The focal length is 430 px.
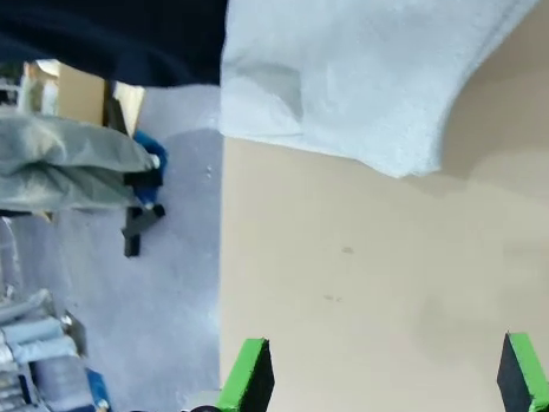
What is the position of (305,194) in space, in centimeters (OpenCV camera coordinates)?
(3.2, -1.3, 45.3)

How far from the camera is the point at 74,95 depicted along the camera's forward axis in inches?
86.91

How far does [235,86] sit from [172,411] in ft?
7.111

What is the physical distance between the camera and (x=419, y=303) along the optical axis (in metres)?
0.378

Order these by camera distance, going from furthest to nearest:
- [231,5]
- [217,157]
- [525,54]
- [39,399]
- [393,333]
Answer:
[39,399] → [217,157] → [231,5] → [393,333] → [525,54]

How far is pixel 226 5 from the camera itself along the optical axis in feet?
1.766

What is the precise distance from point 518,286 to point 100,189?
77.73 inches

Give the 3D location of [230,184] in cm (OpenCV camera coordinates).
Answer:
(-5.4, -2.6, 52.5)

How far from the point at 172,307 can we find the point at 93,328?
102.0cm

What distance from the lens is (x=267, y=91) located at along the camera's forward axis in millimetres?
470

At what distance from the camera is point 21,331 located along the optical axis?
8.555ft

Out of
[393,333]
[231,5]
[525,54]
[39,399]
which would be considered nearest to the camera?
[525,54]

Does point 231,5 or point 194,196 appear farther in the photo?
point 194,196

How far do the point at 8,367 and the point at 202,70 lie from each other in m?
2.890

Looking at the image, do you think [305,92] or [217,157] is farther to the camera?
[217,157]

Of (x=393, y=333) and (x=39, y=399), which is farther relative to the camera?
(x=39, y=399)

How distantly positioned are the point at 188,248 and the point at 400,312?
5.255ft

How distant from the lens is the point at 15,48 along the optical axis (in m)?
0.393

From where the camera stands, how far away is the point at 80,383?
2967 millimetres

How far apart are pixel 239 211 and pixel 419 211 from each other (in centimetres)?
22.8

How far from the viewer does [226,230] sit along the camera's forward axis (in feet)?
1.763

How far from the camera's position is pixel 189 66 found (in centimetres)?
56.3

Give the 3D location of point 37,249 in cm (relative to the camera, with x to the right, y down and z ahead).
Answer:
(-203.5, 36.6, 325.1)
